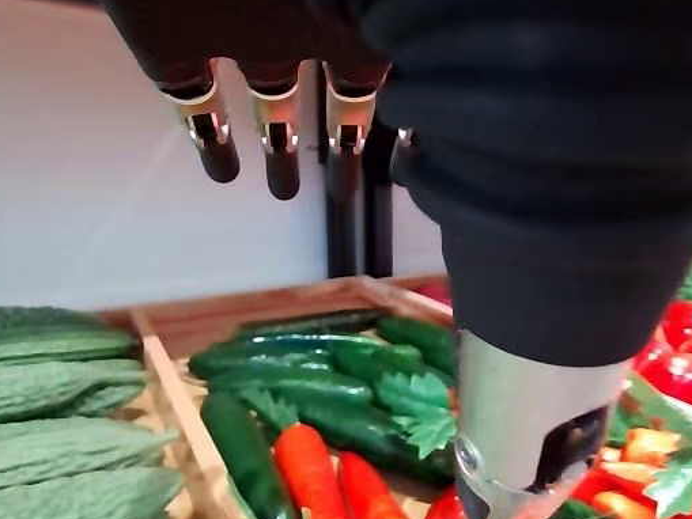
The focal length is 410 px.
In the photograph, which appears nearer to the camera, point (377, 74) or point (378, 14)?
point (378, 14)

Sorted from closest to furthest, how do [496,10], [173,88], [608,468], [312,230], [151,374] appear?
[496,10] → [173,88] → [608,468] → [151,374] → [312,230]

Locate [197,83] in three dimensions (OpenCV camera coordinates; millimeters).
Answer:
(-42, -49, 116)

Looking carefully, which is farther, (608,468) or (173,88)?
(608,468)

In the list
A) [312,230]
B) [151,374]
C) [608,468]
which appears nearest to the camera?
[608,468]

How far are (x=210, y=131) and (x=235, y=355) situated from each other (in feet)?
1.197

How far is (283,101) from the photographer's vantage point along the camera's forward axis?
141 mm

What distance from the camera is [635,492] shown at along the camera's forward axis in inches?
11.74

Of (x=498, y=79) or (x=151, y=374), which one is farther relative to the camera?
(x=151, y=374)

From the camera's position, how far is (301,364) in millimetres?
449

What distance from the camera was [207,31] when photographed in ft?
0.254

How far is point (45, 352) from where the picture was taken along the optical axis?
1.211 feet

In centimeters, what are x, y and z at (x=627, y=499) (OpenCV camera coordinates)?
(20.5, 17.5, 29.9)

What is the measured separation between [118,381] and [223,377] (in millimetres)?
101

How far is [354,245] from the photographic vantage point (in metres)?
0.738

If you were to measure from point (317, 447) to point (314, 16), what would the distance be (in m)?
0.312

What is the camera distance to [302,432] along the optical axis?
0.330 metres

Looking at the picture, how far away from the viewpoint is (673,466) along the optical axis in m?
0.268

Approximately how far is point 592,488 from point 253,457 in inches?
10.28

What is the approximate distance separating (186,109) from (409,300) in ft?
1.630

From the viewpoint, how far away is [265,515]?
0.258 m

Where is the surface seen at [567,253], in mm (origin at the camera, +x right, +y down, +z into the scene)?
(33, -1, 63)
